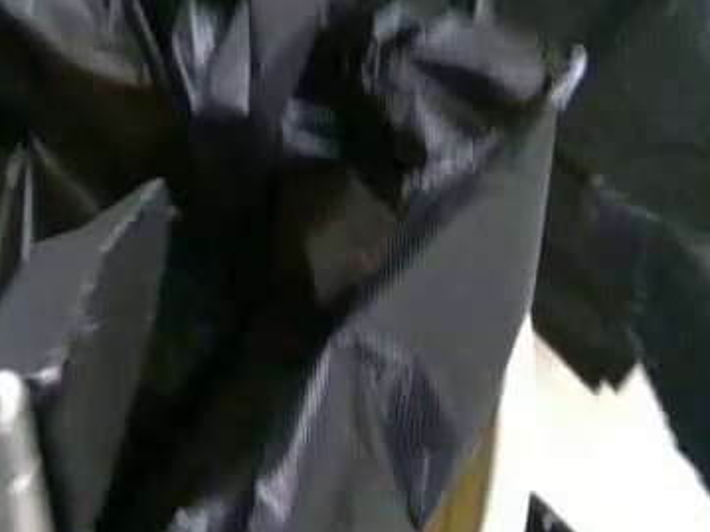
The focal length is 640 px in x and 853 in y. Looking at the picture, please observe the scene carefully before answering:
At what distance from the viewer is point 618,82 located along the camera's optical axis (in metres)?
0.39

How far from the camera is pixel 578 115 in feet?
1.33

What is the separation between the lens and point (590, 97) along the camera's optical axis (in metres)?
0.40

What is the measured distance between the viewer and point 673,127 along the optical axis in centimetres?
37.7

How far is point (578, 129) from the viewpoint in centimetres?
40.8

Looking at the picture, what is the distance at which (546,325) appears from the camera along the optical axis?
0.48m

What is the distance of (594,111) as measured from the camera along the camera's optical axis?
39.9cm

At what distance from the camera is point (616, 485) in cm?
54.7

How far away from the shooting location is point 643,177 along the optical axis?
15.57 inches

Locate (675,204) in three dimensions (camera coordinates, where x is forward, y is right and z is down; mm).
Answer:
(391, 188, -28)
